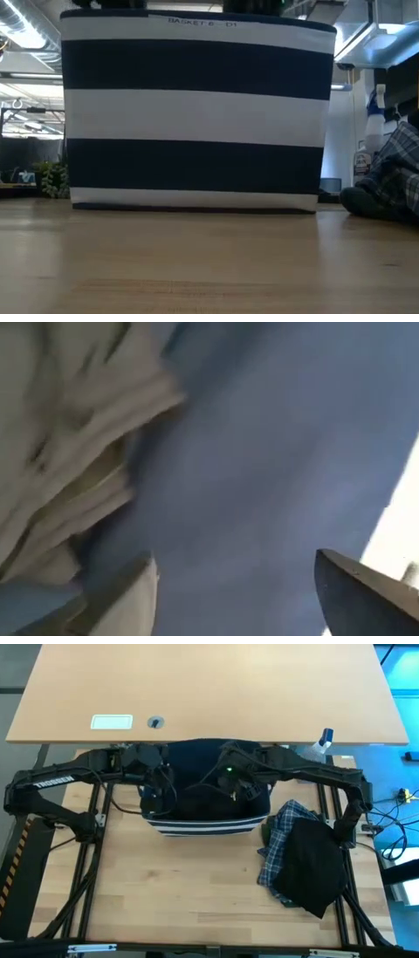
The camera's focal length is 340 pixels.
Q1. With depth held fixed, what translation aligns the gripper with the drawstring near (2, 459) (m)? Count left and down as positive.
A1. (0.131, -0.014)

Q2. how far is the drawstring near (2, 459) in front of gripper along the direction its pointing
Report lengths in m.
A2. 0.107

